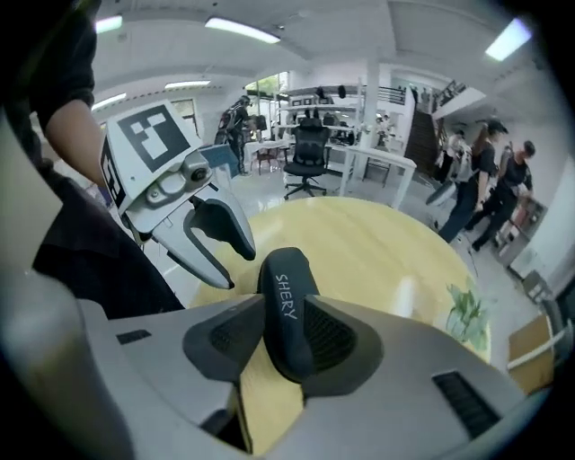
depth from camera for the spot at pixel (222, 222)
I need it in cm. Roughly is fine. The spot at pixel (222, 222) sits about 17 cm away.
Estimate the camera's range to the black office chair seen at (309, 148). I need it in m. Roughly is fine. 1.89 m, roughly.
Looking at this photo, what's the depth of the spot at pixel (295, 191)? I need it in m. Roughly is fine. I'd estimate 2.03 m.
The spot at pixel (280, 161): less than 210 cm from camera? no
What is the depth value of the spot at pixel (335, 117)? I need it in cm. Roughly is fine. 229 cm or so.
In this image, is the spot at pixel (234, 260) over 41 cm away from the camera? no
